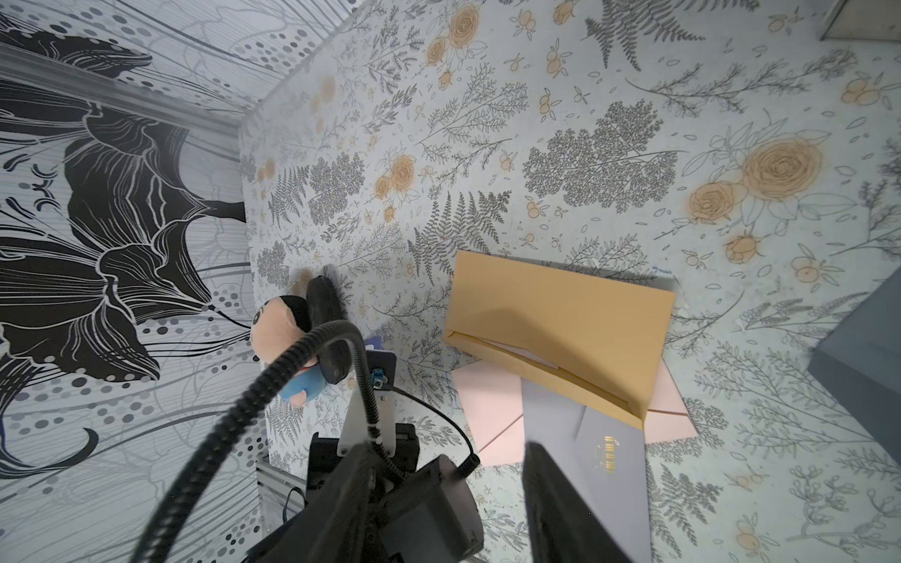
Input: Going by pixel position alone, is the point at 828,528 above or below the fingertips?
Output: below
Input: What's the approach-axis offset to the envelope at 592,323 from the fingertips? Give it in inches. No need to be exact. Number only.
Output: 7
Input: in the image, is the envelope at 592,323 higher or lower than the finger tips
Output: higher
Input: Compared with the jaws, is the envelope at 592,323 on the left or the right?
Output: right
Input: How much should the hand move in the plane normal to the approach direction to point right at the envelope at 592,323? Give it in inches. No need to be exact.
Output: 5 to the right and 3 down
